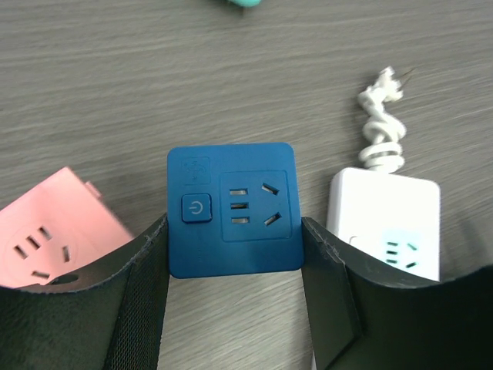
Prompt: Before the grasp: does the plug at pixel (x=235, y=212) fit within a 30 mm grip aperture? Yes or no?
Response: no

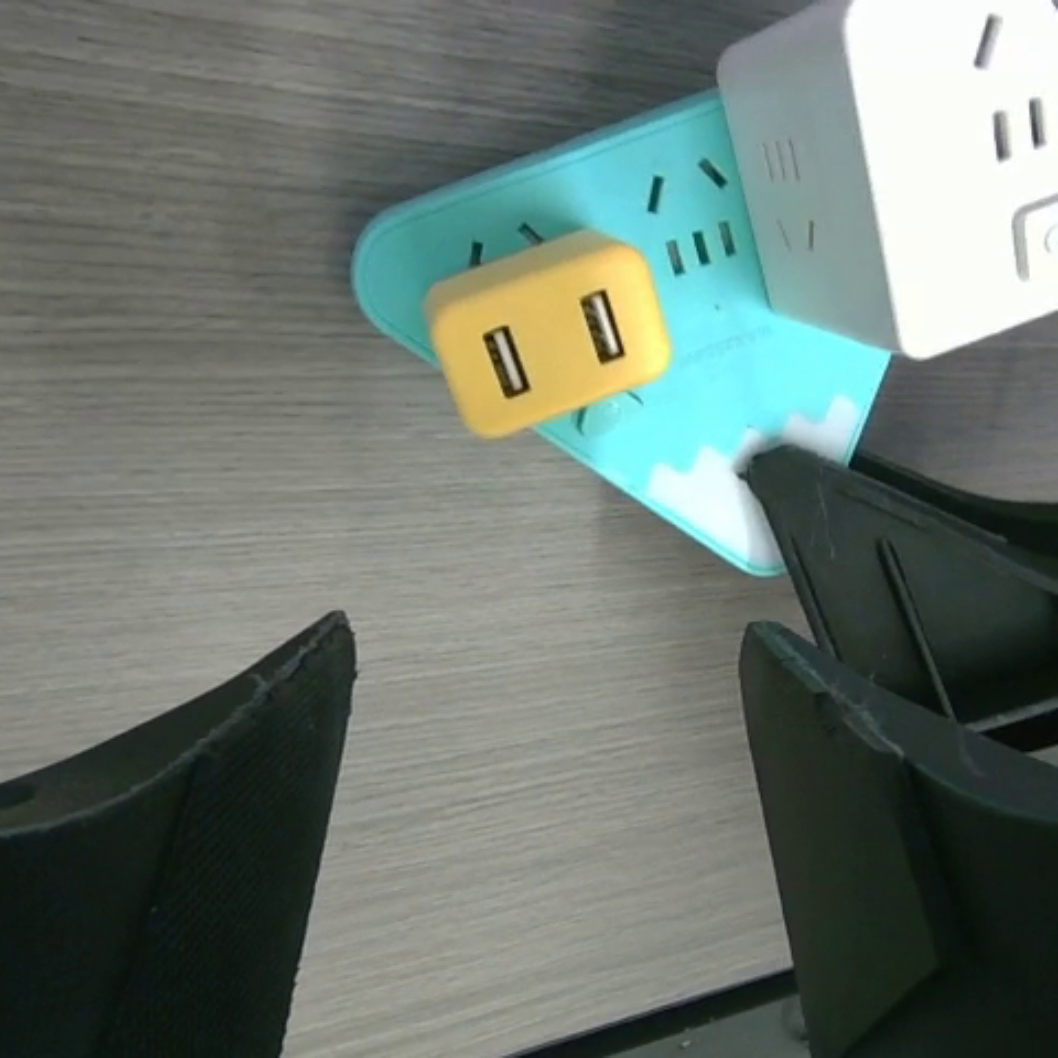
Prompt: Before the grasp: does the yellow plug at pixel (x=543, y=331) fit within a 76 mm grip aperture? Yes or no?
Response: yes

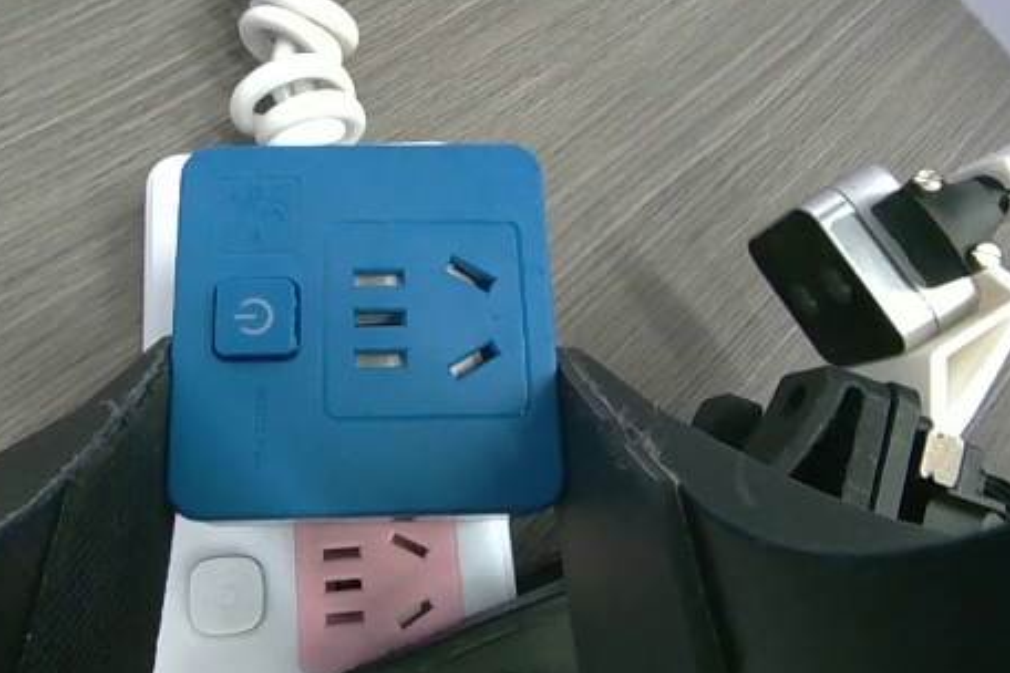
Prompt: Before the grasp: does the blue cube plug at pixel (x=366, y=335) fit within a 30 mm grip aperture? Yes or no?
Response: no

